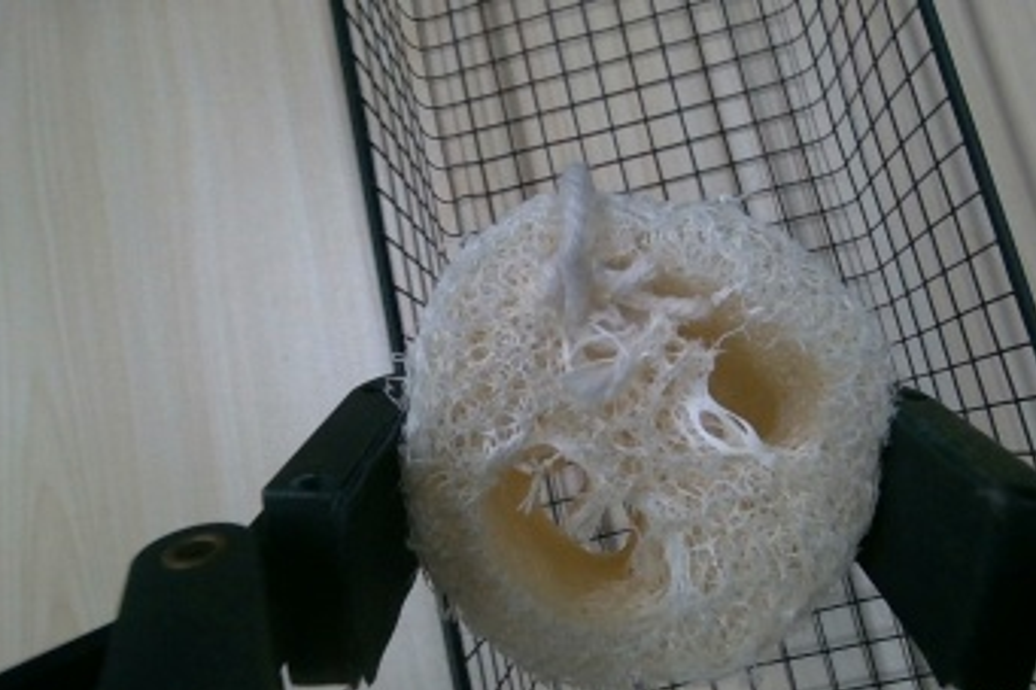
Is the width of the pale loofah sponge @ (651, 402) smaller than 3 centimetres? no
To reach where the pale loofah sponge @ (651, 402) sits, must the basket @ (776, 104) move closer to the camera or farther from the camera? closer
left or right: which way must the basket @ (776, 104) shift to be centred horizontally in the frame? left
If the robot picked up the basket @ (776, 104), which way would it have to carry it in the image to reach the pale loofah sponge @ (651, 402), down or up? down
